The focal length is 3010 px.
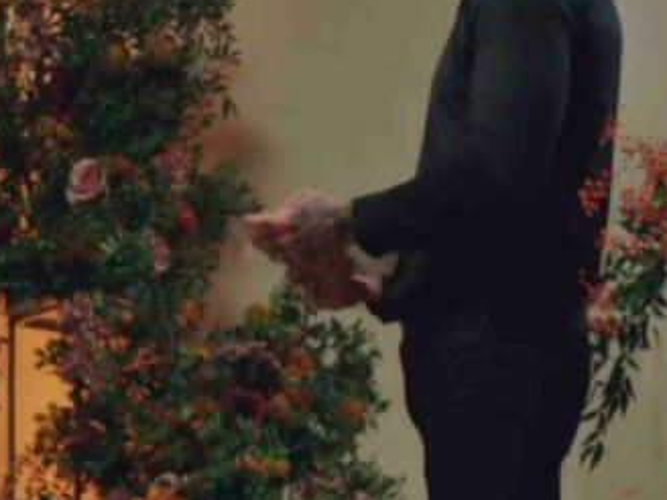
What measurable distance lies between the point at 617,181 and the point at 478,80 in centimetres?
227

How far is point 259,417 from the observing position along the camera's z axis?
646 centimetres

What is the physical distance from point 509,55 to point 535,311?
40 cm

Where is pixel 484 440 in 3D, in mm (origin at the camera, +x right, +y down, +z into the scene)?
(227, 286, 4562)

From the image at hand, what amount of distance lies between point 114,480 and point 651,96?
5.04ft

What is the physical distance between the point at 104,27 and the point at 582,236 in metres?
2.31

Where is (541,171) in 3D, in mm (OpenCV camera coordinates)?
(314, -118, 4590)

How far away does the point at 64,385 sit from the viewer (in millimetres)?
7274

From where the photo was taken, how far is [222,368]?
6.47 m

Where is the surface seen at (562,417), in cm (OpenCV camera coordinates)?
(35, 26, 464)

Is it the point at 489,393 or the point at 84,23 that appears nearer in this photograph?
the point at 489,393

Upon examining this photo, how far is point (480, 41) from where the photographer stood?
4653mm

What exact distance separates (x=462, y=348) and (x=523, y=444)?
0.17 metres

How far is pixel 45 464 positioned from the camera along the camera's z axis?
658 cm

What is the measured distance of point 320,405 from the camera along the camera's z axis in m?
6.53

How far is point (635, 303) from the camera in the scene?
15.2ft

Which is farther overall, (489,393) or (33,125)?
(33,125)

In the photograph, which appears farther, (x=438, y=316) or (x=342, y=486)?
(x=342, y=486)

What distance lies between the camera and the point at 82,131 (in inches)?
265

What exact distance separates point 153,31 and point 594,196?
7.86ft

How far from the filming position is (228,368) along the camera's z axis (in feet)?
21.2
